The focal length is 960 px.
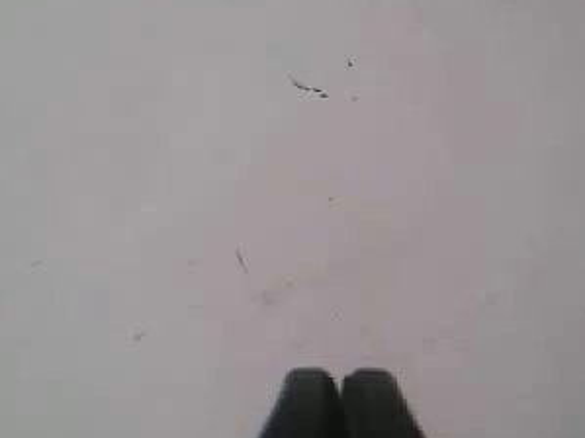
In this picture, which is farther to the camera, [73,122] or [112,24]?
[112,24]

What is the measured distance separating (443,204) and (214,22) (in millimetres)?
118

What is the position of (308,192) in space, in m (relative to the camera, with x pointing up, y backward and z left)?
(0.008, -0.281, -0.005)

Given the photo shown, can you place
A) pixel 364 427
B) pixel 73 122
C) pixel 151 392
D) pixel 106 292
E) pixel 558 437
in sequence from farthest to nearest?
pixel 73 122, pixel 106 292, pixel 151 392, pixel 558 437, pixel 364 427

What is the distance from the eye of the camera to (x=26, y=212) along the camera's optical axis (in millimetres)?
295

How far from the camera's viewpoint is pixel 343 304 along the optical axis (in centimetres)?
25.5

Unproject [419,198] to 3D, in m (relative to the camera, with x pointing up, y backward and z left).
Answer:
(0.006, -0.273, -0.036)

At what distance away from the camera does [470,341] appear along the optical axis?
24.1cm

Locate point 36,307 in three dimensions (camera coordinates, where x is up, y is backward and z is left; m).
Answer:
(-0.025, -0.271, 0.071)

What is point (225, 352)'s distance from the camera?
0.251 m

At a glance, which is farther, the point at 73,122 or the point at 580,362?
the point at 73,122

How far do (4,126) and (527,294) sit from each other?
0.588 ft

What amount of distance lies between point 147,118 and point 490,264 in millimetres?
124

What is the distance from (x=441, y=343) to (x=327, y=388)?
0.135 meters

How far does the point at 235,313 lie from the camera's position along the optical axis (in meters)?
0.259

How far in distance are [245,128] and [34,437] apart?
0.369ft

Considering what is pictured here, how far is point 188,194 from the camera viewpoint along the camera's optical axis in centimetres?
28.9

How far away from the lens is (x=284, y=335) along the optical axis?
0.252 m

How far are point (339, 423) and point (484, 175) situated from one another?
7.24 inches

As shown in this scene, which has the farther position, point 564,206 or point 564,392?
point 564,206

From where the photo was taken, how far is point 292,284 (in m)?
0.262

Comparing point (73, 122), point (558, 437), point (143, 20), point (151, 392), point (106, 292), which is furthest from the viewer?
point (143, 20)

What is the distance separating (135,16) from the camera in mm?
349
